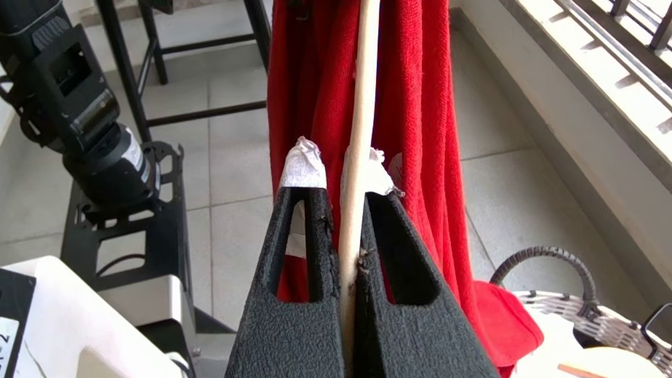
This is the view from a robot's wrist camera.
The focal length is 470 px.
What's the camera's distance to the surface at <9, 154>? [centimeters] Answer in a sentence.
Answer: The camera sees the surface at <9, 154> at a depth of 132 cm.
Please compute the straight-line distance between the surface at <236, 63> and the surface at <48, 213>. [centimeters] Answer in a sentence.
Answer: The vector from the surface at <236, 63> to the surface at <48, 213> has a length of 77 cm.
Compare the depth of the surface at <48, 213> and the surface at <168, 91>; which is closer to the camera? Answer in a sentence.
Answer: Comparing how far the surface at <48, 213> and the surface at <168, 91> are from the camera, the nearer is the surface at <48, 213>.
